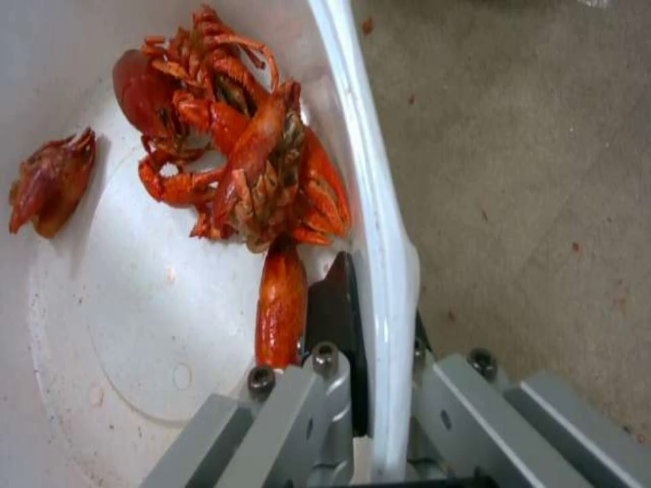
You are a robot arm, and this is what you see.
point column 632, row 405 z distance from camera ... 60.3 centimetres.
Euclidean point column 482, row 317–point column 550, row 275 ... 13.5 centimetres.
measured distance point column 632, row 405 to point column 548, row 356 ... 14.7 centimetres.
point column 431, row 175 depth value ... 67.2 centimetres.
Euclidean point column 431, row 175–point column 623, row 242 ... 33.7 centimetres.
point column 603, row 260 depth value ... 58.6 centimetres.
